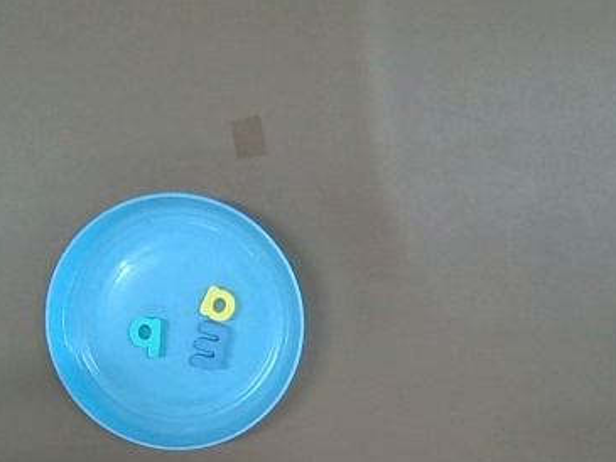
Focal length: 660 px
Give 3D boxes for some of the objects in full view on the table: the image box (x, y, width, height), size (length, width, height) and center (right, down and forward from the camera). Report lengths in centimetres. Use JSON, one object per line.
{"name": "blue plate", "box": [46, 194, 258, 256], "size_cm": [19.4, 19.4, 2.1], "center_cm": [-10.2, 7.2, 50.8]}

